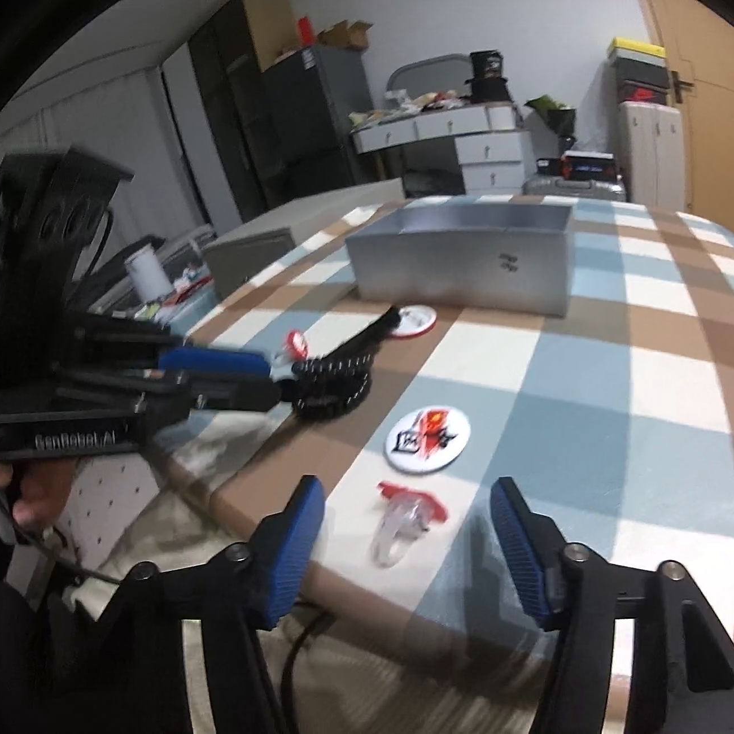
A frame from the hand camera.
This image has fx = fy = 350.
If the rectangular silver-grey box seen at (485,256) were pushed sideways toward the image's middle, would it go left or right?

left

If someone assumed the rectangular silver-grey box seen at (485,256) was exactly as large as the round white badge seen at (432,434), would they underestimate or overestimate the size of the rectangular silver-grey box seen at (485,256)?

underestimate

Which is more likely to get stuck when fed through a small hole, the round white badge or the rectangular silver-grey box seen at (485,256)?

the rectangular silver-grey box

